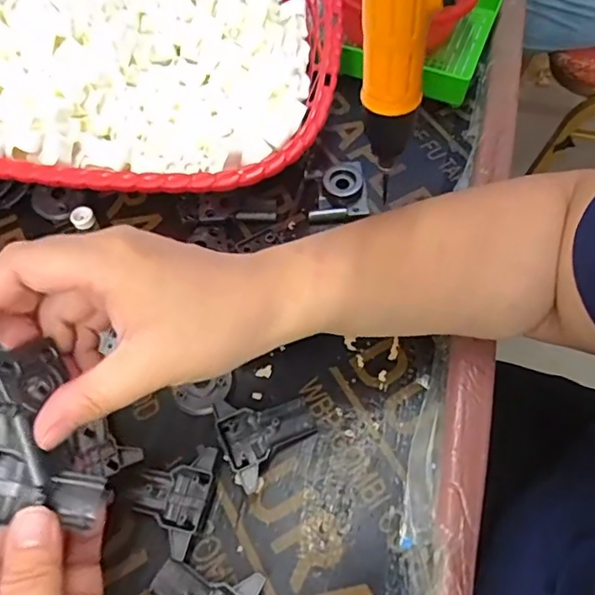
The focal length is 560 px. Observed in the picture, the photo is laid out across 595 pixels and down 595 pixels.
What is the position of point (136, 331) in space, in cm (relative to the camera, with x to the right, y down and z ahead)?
(-7.0, 1.4, 25.2)

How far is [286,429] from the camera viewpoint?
0.36 meters

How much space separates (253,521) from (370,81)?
0.857 ft

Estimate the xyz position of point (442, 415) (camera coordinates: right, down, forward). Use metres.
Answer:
(0.094, 0.075, 0.367)

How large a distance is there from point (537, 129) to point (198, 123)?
4.039 ft

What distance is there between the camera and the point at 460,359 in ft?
1.24

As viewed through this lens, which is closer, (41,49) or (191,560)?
(191,560)

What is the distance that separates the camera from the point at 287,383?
15.22 inches

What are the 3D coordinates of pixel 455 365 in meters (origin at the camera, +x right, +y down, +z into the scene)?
(0.106, 0.045, 0.379)

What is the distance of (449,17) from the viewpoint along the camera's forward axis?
1.584ft

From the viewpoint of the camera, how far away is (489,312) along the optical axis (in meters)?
0.33

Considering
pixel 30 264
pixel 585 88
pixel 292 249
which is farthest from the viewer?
pixel 585 88

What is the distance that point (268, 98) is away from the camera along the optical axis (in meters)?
0.43

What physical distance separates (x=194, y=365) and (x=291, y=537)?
0.14 m

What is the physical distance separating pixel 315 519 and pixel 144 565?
0.10 metres

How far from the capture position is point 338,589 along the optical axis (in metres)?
0.33

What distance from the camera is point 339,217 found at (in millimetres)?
440

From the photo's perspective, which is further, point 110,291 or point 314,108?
point 314,108

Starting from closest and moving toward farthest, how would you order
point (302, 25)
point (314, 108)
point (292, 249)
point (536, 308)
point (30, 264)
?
point (30, 264) < point (292, 249) < point (536, 308) < point (314, 108) < point (302, 25)

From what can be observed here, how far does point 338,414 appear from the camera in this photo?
1.232 ft

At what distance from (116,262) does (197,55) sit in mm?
295

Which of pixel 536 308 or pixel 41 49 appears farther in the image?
pixel 41 49

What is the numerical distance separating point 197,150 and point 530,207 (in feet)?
0.81
